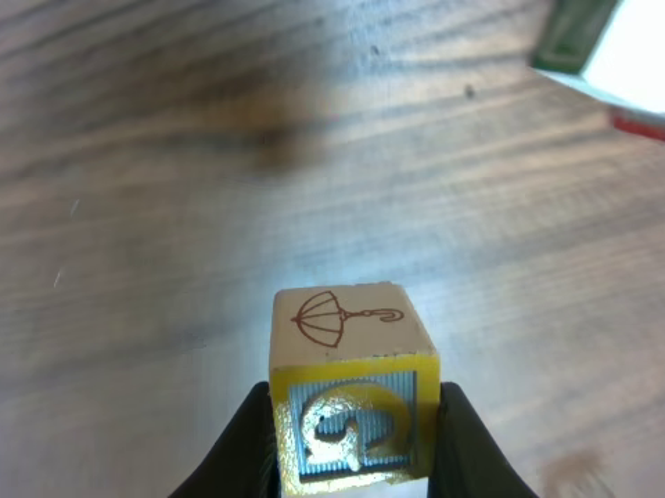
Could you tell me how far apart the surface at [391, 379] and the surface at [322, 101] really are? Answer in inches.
3.6
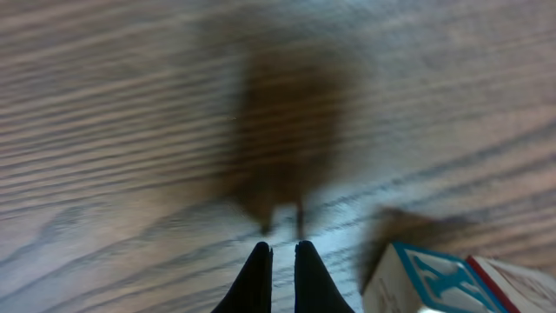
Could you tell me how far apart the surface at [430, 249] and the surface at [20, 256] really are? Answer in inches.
6.4
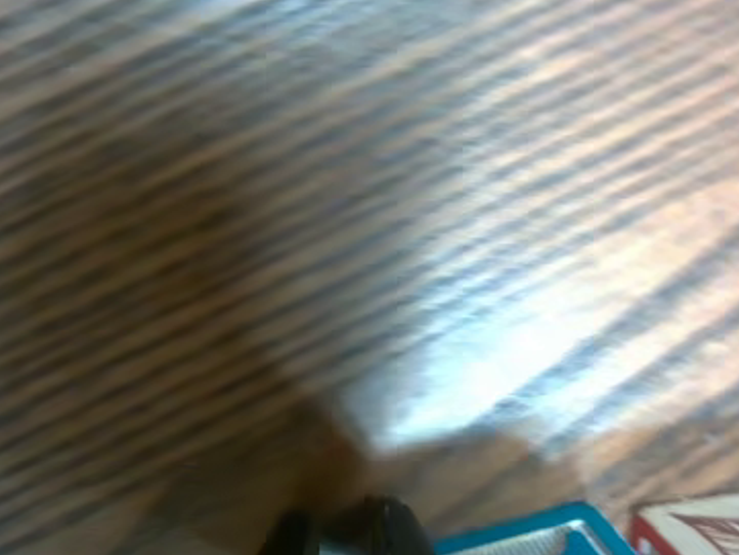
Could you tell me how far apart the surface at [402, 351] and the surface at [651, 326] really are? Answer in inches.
1.4
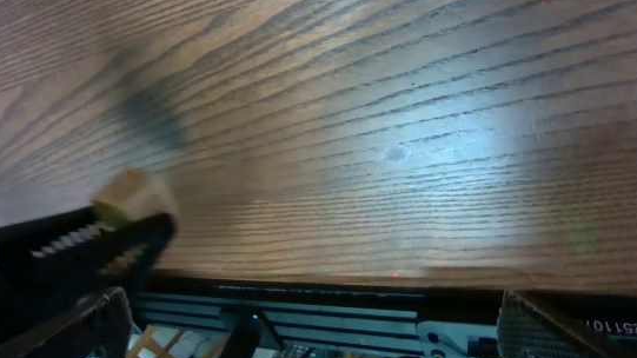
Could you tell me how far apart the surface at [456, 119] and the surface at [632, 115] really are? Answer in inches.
2.7
